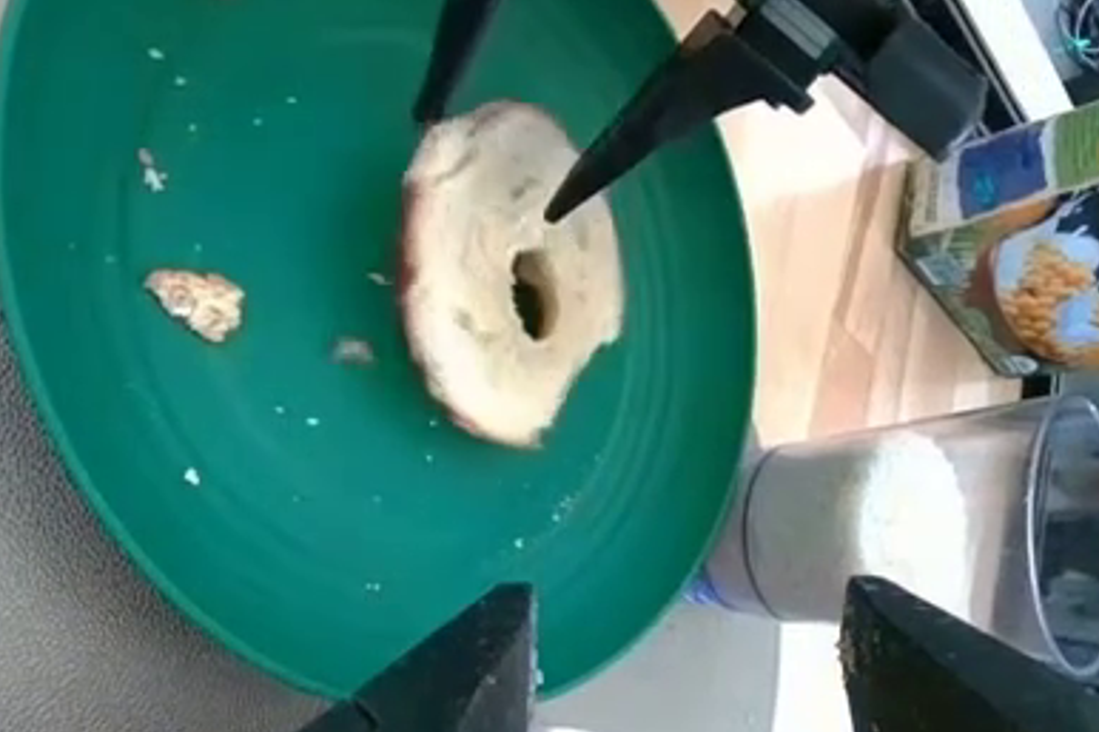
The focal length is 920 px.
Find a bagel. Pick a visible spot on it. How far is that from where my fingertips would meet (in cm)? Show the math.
Where the fingertips would meet: pixel (678, 633), depth ≈ 10.9 cm
Bagel: pixel (511, 277), depth ≈ 27.6 cm
Ahead = object depth − fingertip depth = 27.6 − 10.9 = 16.7 cm
Right of the fingertips ≈ -3.4 cm
Down from the fingertips ≈ -7.8 cm
Distance = √(ahead² + right² + down²) = √(16.7² + (-3.4)² + (-7.8)²) = 18.7 cm
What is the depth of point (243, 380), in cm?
24.1
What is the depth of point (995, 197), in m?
0.482
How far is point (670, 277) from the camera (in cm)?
34.8
